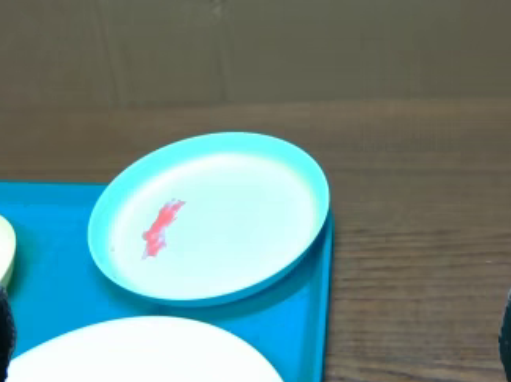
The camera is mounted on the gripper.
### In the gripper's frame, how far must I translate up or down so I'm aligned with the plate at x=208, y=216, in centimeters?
16.1 down

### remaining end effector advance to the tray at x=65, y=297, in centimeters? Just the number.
20.4

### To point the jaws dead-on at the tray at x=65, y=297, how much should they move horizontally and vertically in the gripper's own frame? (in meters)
0.135 to the left, 0.185 down

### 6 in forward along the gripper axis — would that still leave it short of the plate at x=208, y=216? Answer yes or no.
yes

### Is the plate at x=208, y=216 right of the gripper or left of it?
left

